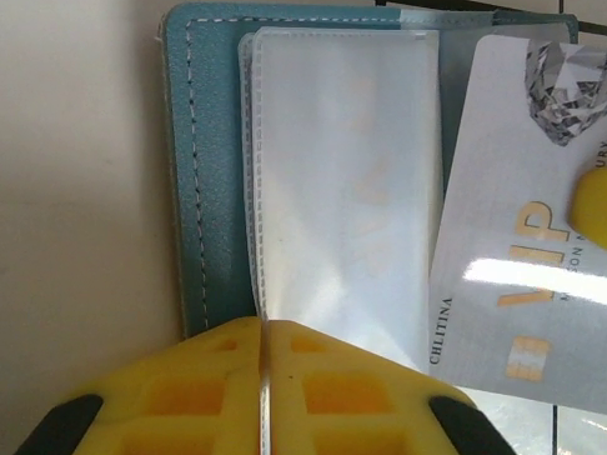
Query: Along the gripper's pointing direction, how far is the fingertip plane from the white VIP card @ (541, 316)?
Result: 2.0 cm.
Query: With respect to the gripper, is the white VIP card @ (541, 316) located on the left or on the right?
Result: Right.
